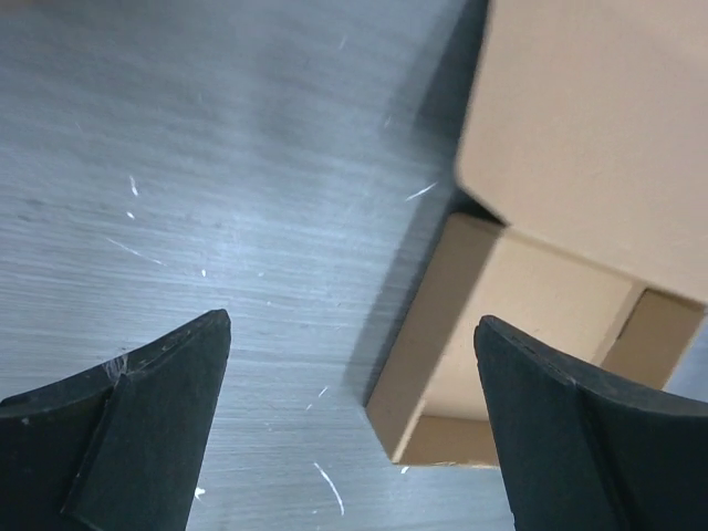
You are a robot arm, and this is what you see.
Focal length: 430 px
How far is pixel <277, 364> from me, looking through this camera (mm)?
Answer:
Roughly 324 millimetres.
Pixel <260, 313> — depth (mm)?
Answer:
About 304 millimetres from the camera.
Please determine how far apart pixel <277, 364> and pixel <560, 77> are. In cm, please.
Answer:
About 28.0 centimetres apart.
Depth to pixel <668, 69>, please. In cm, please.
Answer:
Around 34.2 centimetres.
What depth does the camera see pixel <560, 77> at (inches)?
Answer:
I'd estimate 11.2 inches.
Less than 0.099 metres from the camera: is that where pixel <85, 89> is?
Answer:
no
